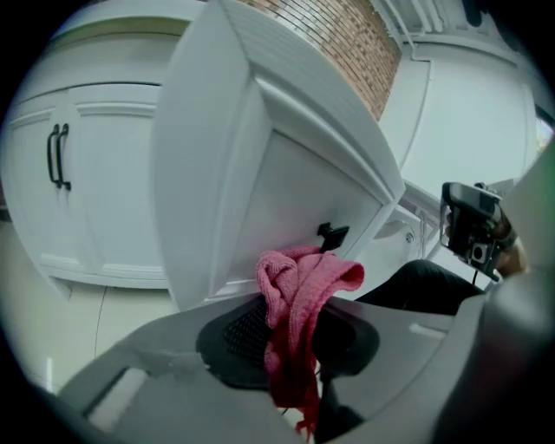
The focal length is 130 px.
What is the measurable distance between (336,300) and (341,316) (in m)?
0.018

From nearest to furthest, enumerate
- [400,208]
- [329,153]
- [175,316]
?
[175,316] < [329,153] < [400,208]

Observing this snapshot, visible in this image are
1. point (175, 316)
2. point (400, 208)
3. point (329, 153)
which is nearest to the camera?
point (175, 316)

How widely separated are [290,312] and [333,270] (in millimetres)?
45

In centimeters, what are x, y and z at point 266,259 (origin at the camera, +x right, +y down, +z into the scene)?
(-1.1, 2.8, 10.2)

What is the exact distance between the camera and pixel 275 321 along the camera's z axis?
0.085 m

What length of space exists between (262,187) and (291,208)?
28 mm

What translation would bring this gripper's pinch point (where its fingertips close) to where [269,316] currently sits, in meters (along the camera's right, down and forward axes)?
(-0.016, 0.016, -0.023)

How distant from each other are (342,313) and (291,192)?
8.1cm

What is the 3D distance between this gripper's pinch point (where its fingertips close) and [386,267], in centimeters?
60.2

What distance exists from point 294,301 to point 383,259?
0.607 metres

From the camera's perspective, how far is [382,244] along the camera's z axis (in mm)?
490

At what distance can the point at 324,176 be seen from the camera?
0.288 ft

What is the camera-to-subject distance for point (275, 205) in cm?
8.1

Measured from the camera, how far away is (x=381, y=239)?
49.8 cm

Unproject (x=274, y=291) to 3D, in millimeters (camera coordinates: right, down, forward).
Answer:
(-4, 50, 92)

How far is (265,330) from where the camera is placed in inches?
3.46

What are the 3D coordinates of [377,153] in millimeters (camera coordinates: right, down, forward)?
(83, -60, 88)

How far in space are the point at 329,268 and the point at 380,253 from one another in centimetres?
57.9

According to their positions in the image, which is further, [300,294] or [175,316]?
[300,294]

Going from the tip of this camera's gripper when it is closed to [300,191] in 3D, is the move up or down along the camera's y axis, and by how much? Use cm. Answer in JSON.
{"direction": "up", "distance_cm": 7.6}

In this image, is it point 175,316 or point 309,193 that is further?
point 309,193

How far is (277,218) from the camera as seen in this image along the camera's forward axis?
88mm

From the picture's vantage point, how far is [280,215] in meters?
0.088

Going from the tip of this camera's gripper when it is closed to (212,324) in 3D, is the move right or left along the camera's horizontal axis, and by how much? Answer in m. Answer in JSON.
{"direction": "left", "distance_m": 0.043}

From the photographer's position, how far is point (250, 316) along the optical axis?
73mm

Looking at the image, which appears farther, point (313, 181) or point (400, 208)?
point (400, 208)
